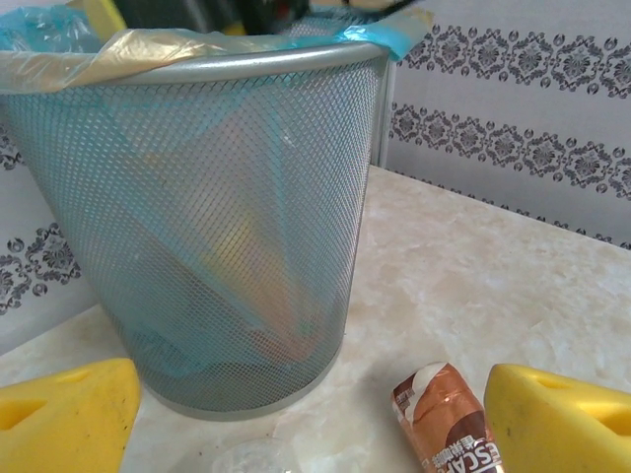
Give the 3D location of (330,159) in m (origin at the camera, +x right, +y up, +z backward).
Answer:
(0.012, 0.044, -0.212)

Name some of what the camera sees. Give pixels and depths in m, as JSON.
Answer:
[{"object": "bin", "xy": [218, 246], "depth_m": 0.215}, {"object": "brown-labelled bottle", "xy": [449, 424], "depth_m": 0.261}]

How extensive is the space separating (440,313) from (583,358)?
5.40 inches

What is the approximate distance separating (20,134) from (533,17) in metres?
0.626

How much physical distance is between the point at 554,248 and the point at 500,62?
29.1cm

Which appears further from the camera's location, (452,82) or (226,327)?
(452,82)

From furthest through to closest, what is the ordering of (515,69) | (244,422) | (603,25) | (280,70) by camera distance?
(515,69)
(603,25)
(244,422)
(280,70)

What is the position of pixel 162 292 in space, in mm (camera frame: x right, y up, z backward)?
(-89, -32, -234)

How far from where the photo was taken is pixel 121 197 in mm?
190

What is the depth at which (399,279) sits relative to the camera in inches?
18.53

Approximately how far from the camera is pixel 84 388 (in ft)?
0.244

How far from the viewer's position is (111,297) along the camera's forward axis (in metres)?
0.251

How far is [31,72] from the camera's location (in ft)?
0.476

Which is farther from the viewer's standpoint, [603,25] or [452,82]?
[452,82]

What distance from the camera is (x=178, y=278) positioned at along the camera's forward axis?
226mm

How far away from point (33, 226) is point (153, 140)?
0.942ft

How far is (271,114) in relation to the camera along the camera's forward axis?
0.564ft

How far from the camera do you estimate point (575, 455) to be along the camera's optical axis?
0.212 ft
